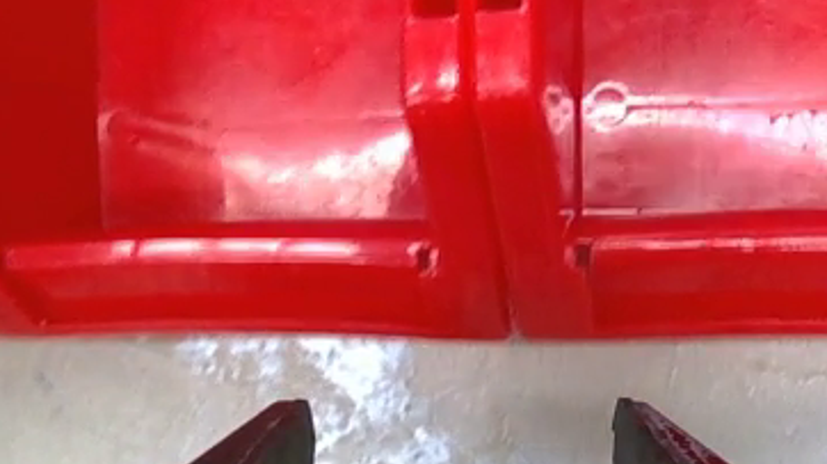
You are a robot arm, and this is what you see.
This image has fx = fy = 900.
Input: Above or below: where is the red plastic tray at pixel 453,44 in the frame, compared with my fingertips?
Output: above
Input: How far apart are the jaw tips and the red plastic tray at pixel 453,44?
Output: roughly 6.0cm
